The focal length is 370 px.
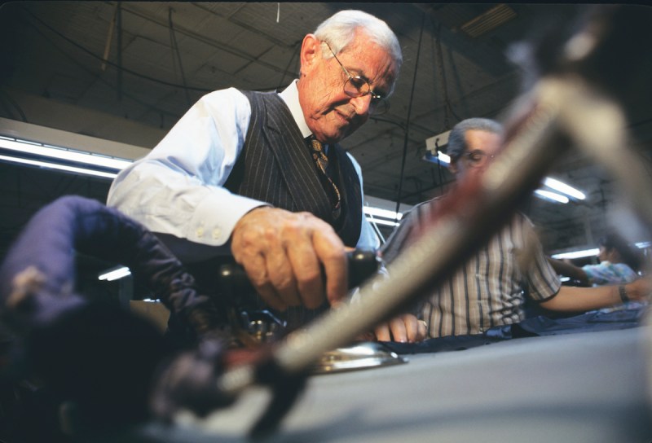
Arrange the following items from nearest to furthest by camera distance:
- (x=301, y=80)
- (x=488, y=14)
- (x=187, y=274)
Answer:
(x=187, y=274) < (x=301, y=80) < (x=488, y=14)

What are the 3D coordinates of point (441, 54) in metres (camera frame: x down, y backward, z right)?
(-1.90, -4.19, 1.31)

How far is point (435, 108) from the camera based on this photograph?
18.6 feet

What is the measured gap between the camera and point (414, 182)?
28.8ft

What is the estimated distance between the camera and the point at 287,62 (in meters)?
4.39

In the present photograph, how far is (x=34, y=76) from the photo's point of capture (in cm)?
445

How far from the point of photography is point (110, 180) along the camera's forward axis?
178 inches

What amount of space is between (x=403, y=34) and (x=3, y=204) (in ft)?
28.3

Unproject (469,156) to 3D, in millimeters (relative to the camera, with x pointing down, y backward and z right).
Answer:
(-365, -2076, 807)

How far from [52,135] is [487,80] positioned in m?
4.97

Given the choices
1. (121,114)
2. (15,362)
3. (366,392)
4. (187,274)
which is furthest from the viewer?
(121,114)

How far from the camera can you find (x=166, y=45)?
13.5 ft

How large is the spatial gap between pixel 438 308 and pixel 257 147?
1.31 meters

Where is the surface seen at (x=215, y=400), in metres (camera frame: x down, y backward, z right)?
(0.11, -0.22, -0.07)

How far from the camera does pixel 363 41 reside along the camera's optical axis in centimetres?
134

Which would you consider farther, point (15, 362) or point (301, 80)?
point (301, 80)

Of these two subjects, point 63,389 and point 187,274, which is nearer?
point 63,389

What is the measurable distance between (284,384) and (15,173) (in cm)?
835

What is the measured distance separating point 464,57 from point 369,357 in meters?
4.78

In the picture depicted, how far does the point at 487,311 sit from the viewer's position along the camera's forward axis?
182cm

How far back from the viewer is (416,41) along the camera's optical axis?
166 inches

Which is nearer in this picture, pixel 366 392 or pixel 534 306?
pixel 366 392

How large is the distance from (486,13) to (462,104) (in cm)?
224
